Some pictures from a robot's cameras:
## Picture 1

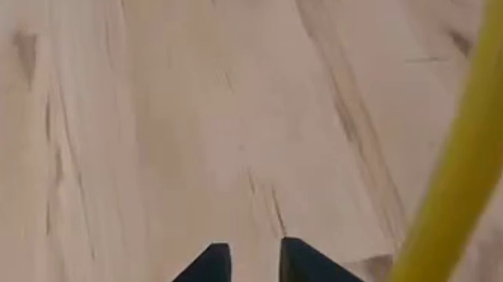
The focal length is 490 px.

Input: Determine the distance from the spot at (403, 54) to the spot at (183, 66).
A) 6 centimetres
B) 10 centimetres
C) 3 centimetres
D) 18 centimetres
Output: B
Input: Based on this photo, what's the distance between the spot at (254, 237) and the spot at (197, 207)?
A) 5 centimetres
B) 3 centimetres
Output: B
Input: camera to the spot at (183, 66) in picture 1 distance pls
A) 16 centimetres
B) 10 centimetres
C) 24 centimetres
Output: C
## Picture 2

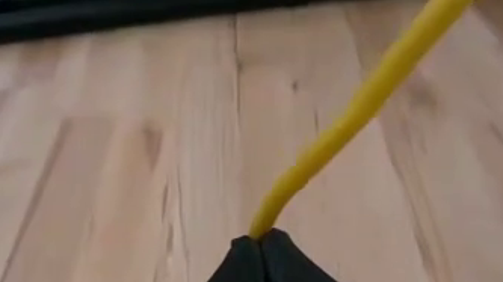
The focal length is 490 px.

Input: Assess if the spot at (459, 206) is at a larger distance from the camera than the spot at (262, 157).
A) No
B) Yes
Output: A
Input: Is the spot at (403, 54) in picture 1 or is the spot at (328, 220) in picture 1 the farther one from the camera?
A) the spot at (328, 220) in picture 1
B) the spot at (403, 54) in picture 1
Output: B
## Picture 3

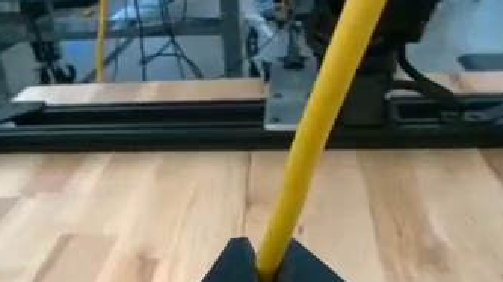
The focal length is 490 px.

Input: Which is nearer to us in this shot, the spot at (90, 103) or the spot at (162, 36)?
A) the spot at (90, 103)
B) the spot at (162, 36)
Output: A
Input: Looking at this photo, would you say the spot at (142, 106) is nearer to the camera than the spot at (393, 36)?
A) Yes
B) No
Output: B
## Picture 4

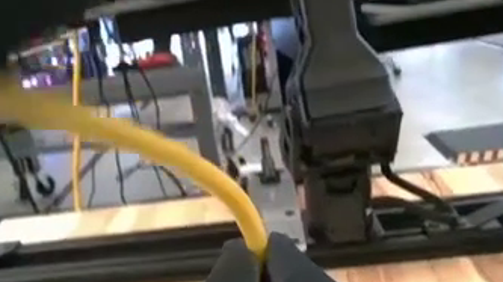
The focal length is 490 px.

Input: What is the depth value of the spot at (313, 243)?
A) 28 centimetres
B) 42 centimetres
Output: B
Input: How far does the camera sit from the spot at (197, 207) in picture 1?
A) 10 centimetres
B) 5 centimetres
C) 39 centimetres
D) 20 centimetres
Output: D
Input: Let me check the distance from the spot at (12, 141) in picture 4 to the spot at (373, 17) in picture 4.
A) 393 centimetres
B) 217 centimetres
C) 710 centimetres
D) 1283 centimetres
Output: B
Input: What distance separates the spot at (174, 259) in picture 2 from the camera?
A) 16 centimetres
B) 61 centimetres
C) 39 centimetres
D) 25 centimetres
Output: D
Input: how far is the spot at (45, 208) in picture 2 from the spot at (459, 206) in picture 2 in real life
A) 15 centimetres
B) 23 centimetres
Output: B
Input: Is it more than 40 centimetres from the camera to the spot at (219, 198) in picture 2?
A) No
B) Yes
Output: A
